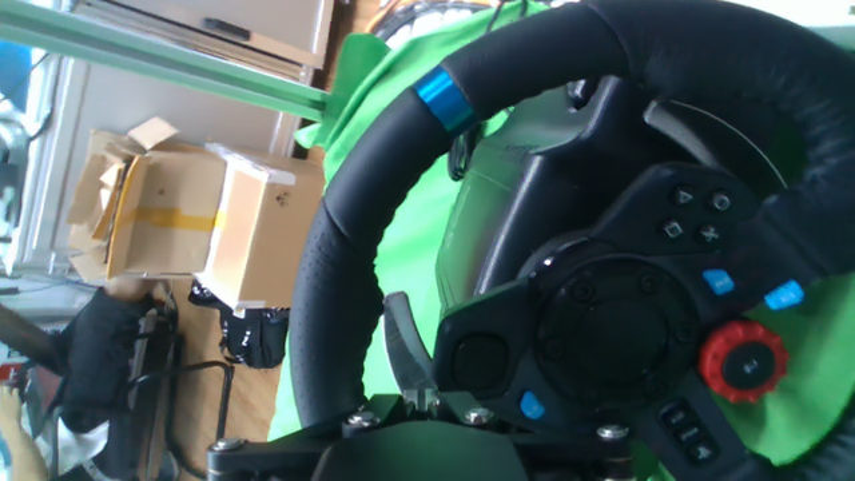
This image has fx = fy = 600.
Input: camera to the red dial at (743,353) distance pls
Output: 259 mm
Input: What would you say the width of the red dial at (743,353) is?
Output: 36 mm
